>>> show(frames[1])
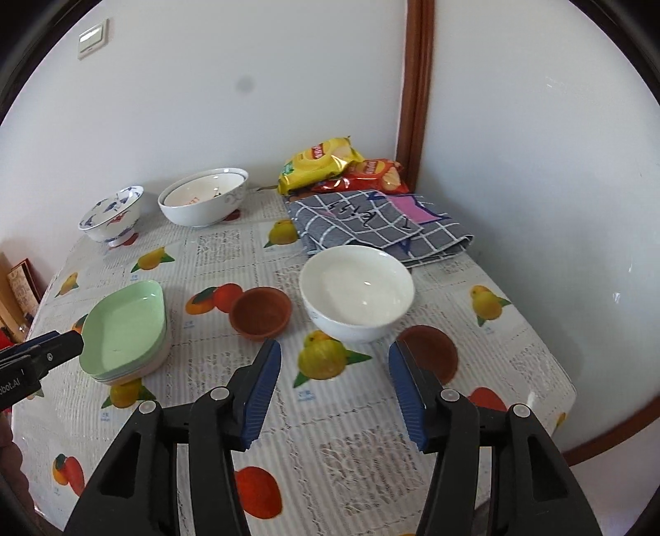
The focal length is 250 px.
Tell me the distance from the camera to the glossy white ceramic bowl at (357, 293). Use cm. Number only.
30.2
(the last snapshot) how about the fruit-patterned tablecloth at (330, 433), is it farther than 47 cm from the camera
Nope.
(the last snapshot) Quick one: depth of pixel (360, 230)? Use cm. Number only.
38.7
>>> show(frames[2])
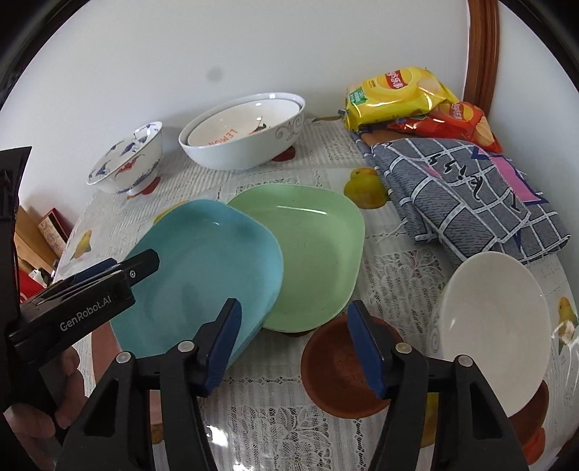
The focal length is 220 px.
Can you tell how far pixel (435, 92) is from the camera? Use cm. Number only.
21.5
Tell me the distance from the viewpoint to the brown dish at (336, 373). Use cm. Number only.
13.6
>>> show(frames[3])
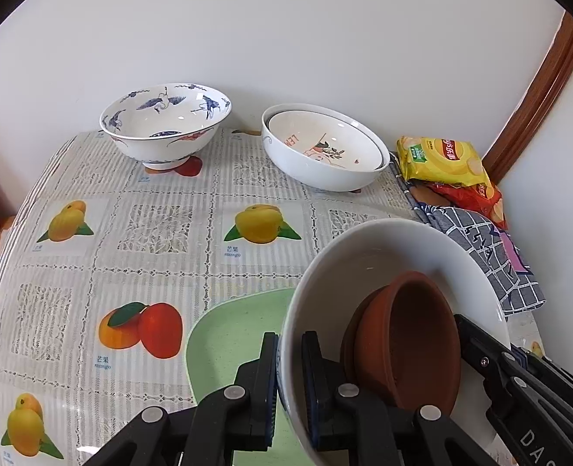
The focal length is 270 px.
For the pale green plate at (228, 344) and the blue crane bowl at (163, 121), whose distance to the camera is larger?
blue crane bowl
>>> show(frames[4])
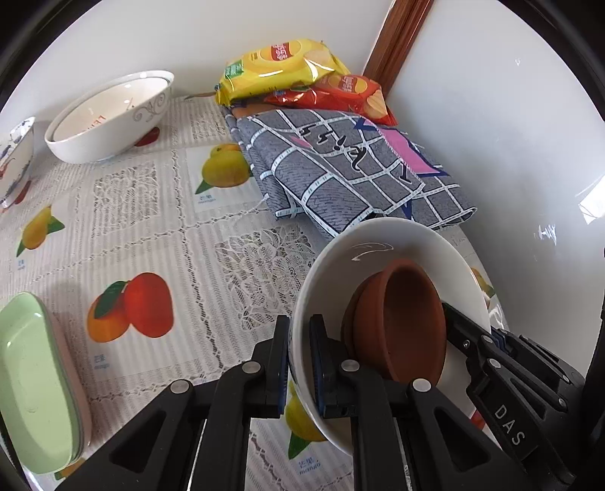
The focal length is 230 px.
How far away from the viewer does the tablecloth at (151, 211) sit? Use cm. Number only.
18.3
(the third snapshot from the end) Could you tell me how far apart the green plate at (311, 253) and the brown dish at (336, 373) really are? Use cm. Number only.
11.1
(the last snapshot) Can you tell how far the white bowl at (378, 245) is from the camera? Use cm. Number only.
12.5
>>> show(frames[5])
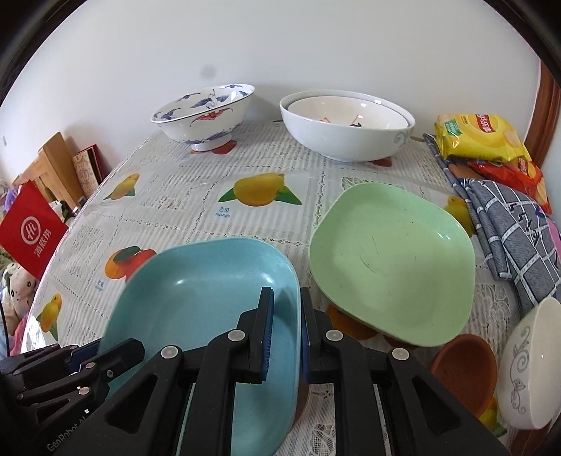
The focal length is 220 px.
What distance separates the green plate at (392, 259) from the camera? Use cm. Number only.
17.8
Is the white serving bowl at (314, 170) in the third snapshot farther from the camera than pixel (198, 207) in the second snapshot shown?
Yep.
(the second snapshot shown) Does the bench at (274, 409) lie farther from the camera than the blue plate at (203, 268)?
Nope.
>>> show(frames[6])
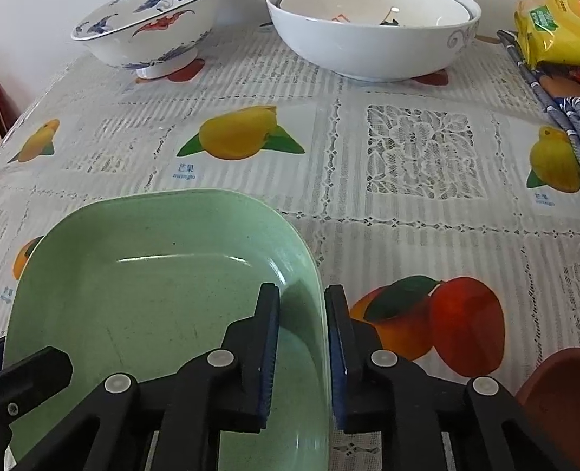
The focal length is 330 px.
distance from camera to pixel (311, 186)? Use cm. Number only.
20.3
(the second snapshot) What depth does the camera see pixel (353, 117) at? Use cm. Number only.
29.3
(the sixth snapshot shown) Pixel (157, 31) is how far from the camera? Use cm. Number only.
23.6
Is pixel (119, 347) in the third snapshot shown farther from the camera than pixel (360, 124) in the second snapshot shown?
Nope.
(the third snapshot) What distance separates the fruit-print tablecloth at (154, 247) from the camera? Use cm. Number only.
25.9
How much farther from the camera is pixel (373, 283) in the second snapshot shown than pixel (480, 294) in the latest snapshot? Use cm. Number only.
3.3
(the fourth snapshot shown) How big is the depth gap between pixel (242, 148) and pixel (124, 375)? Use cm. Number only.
11.2
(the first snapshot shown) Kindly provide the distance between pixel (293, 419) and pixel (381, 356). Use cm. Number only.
11.6
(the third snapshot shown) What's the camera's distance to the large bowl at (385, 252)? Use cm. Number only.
12.5
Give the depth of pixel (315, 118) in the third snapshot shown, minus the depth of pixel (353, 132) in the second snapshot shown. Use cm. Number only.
11.2
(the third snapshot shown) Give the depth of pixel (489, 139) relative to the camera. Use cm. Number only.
53.3
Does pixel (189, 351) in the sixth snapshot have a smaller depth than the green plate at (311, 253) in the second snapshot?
Yep.
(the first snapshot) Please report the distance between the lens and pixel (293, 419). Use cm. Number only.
21.0
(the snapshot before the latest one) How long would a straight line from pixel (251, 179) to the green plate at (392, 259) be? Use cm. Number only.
17.5
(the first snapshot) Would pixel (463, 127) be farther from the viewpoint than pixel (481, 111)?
Yep.
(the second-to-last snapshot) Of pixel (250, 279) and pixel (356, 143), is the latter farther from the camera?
Yep.
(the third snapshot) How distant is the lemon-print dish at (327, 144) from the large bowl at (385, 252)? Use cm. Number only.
36.3
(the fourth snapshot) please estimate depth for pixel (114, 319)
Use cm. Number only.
13.5
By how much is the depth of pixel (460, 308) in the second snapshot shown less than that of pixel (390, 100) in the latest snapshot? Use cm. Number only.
10.4
